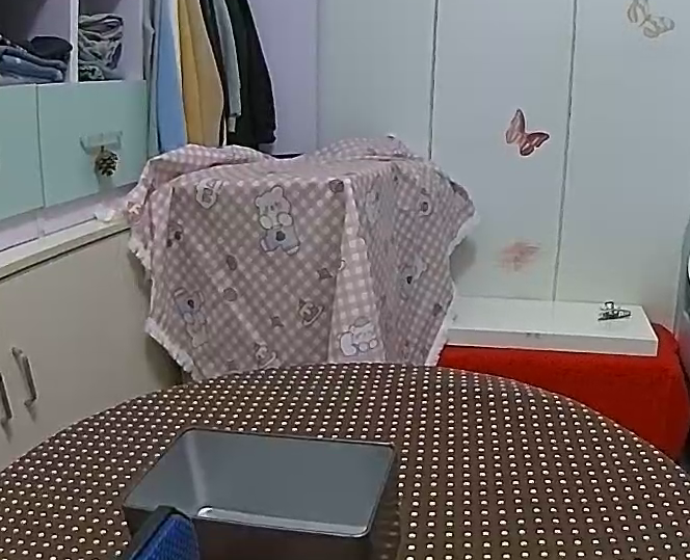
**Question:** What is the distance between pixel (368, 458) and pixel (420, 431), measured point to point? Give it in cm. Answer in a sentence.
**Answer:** Pixel (420, 431) lies at a distance from pixel (368, 458) of about 16.6 centimetres.

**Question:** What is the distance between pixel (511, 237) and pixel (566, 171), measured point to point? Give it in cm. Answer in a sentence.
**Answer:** Pixel (566, 171) lies at a distance from pixel (511, 237) of about 24.9 centimetres.

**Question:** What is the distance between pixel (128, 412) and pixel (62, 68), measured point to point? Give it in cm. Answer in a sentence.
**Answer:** Pixel (62, 68) lies at a distance from pixel (128, 412) of about 87.8 centimetres.

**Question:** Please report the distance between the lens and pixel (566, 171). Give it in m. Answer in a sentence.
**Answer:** In camera coordinates, pixel (566, 171) has a depth of 1.717 metres.

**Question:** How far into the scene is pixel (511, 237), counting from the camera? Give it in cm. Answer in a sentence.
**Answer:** Relative to the camera, pixel (511, 237) sits at a depth of 181.1 centimetres.

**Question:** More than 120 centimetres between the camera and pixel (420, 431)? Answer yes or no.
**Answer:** no

